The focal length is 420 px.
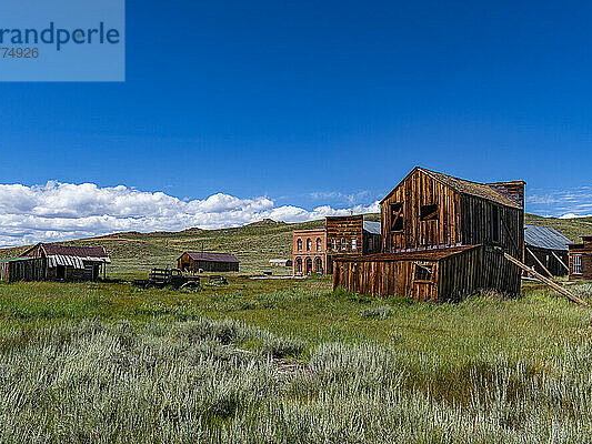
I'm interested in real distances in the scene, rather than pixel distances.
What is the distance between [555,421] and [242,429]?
2954 millimetres

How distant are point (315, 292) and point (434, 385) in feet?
60.8

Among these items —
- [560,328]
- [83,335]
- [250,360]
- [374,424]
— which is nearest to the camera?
[374,424]

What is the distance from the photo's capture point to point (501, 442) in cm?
368

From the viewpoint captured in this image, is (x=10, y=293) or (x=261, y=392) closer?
(x=261, y=392)

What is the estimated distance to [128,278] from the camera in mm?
44104

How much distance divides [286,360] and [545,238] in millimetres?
49545

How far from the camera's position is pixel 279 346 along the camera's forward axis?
7.97m

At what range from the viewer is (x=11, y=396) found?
4.30 m

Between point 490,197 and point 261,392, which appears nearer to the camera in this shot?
point 261,392

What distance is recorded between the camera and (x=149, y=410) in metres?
4.25

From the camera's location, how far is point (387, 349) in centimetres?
725

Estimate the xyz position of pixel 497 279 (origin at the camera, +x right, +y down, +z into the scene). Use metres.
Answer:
(9.90, 2.82, 20.95)

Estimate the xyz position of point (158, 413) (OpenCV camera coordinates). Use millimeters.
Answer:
(-1373, 1911, 4198)

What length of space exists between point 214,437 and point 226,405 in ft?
2.86

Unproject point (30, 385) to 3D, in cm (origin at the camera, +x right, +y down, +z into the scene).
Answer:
(-303, 187, 478)

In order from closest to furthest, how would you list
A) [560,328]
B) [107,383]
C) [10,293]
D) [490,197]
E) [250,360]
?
[107,383] → [250,360] → [560,328] → [10,293] → [490,197]

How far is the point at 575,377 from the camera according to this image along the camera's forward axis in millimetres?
5425

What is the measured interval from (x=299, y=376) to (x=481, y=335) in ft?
17.0

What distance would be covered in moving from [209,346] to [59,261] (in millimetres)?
32802

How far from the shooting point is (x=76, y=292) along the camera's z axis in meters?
22.5

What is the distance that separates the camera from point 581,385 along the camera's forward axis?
499cm

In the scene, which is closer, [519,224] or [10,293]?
[10,293]
